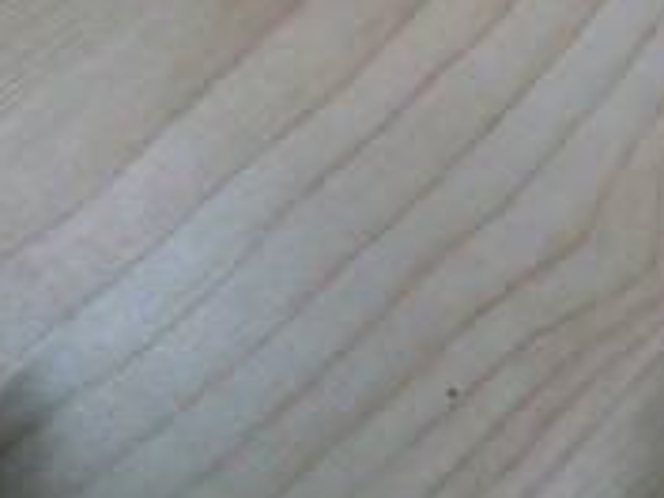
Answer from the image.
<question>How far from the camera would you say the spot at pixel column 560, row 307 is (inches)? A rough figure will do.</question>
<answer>Along the camera's viewing axis, the spot at pixel column 560, row 307 is 4 inches out.</answer>
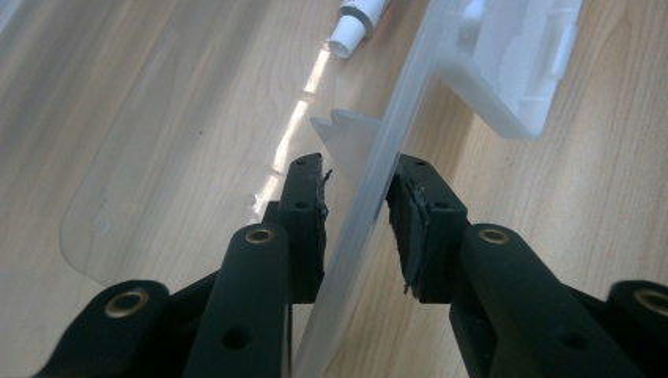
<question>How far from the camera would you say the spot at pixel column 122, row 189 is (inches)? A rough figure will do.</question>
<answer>Along the camera's viewing axis, the spot at pixel column 122, row 189 is 8 inches out.</answer>
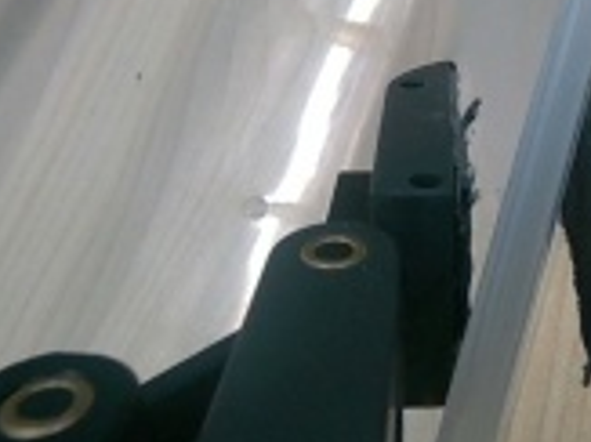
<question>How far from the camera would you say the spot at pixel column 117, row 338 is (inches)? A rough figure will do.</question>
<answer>Along the camera's viewing axis, the spot at pixel column 117, row 338 is 7 inches out.</answer>
